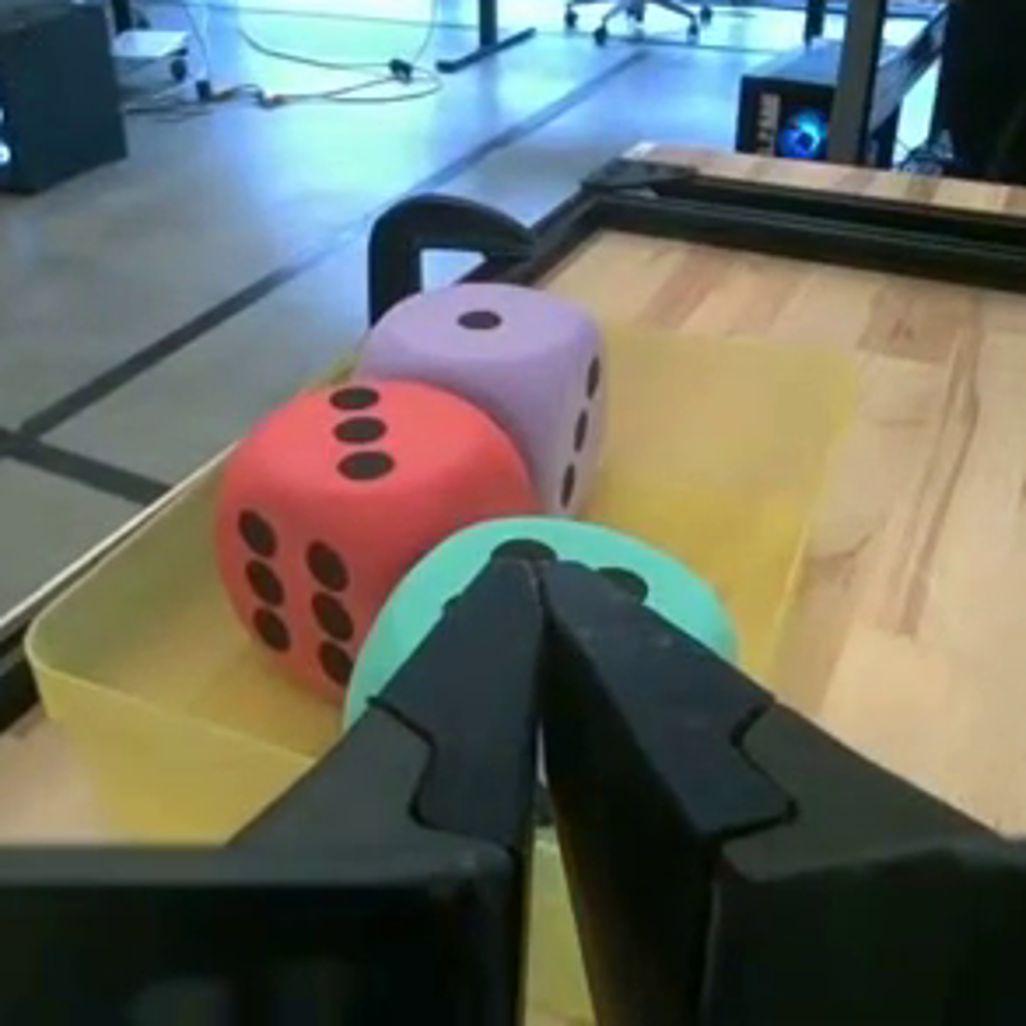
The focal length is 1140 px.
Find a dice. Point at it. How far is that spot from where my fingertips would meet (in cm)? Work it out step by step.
Where the fingertips would meet: pixel (547, 606), depth ~ 11.0 cm
Dice: pixel (484, 341), depth ~ 41.2 cm
Forward = object depth - fingertip depth = 41.2 - 11.0 = 30.2 cm
Right of the fingertips ~ 0.5 cm
Down from the fingertips ~ -4.3 cm
Straight-line distance = sqrt(forward**2 + right**2 + down**2) = sqrt(30.2**2 + 0.5**2 + (-4.3)**2) = 30.5 cm
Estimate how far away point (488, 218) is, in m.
0.647
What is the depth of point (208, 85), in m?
4.371
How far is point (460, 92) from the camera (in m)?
4.382
